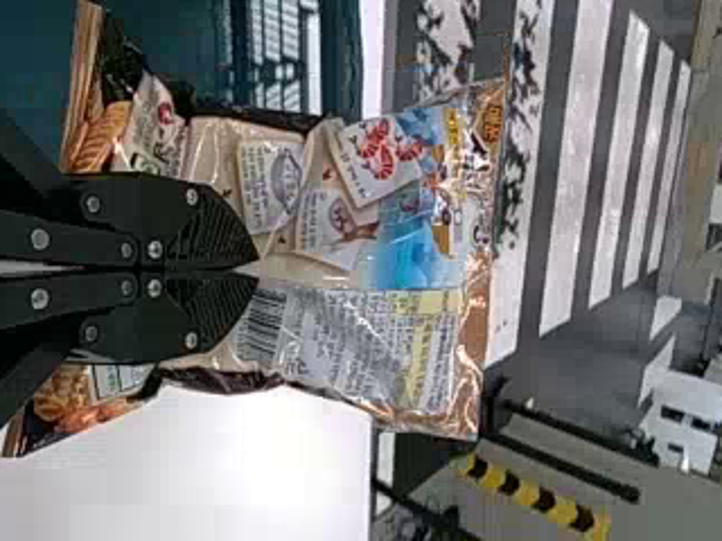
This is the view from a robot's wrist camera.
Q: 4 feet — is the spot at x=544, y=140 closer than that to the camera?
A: no
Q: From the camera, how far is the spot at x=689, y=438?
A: approximately 20.1 feet
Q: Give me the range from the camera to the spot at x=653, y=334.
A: approximately 19.7 feet
